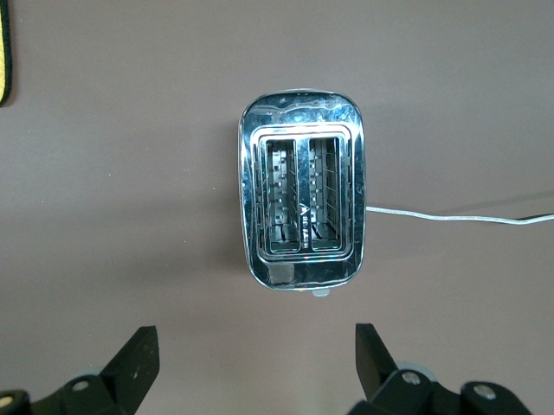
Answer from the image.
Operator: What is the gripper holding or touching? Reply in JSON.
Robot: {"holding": null, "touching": null}
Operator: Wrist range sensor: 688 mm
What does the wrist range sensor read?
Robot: 688 mm
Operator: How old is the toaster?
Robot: I can't tell its age from a photo.
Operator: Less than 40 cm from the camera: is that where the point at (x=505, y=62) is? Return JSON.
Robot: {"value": false}
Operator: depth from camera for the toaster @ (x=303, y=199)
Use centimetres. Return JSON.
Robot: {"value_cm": 41.0}
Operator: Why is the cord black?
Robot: It isn't; the cord is white.
